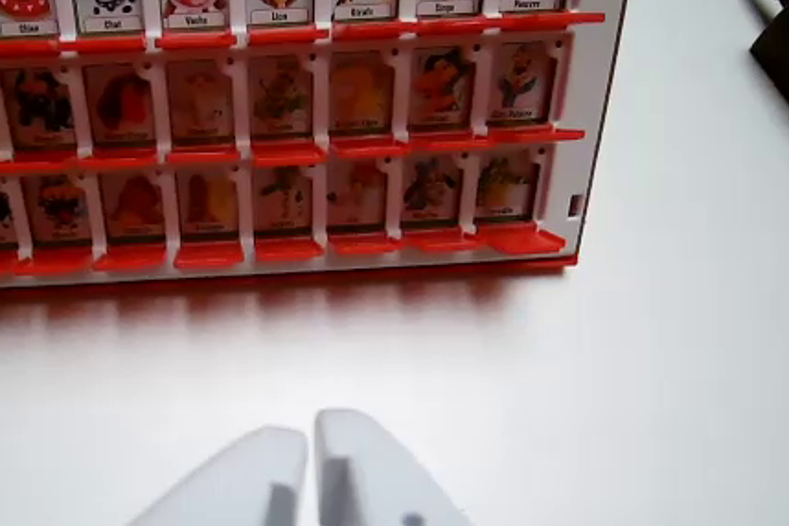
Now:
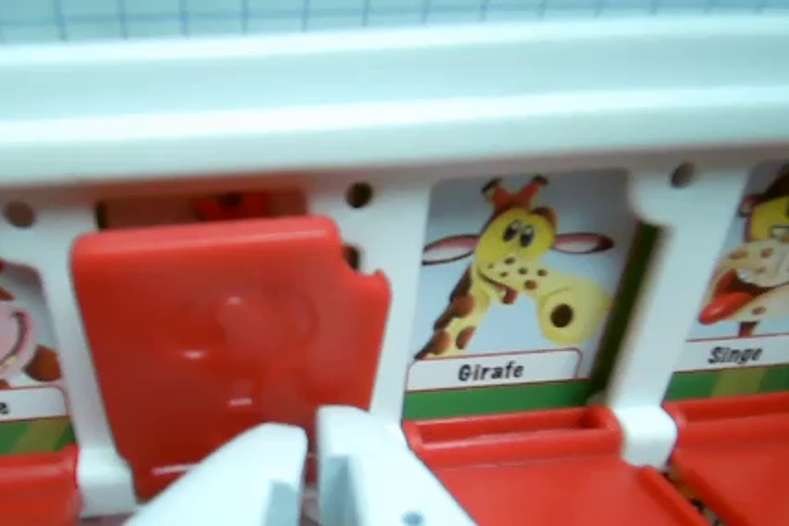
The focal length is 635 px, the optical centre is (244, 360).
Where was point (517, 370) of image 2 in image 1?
[371, 11]
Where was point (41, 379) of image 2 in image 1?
[218, 8]
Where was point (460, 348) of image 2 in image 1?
[350, 0]
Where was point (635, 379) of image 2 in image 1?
[404, 6]
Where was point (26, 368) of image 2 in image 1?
[214, 3]
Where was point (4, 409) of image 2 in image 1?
[205, 21]
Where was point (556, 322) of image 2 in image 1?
out of view
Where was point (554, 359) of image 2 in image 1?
[382, 7]
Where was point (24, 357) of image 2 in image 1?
out of view
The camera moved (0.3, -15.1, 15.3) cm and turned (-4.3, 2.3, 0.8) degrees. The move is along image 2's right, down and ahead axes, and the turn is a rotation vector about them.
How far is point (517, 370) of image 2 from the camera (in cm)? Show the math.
In image 1: (371, 11)
Lens distortion: small
With the camera's turn undone = (371, 11) rotated by (4.3, -2.3, -0.8) degrees = (344, -53)
Shift in y = -53 - 370 = -423 px
Pixels from centre = -53 - 360 = -413 px
Depth = (focal length * move down - pixels from centre * move ahead) / shift = (635 * (-15.1) - (-413) * 15.3) / (-423) = (-9588.5 - (-6318.9)) / (-423) = -3269.6 / (-423) = 7.7 cm
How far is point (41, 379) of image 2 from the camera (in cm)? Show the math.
In image 1: (218, 8)
Lens distortion: small
With the camera's turn undone = (218, 8) rotated by (4.3, -2.3, -0.8) degrees = (185, -58)
Shift in y = -58 - 379 = -437 px
Pixels from centre = -58 - 360 = -418 px
Depth = (focal length * move down - pixels from centre * move ahead) / shift = (635 * (-15.1) - (-418) * 15.3) / (-437) = (-9588.5 - (-6395.4)) / (-437) = -3193.1 / (-437) = 7.3 cm
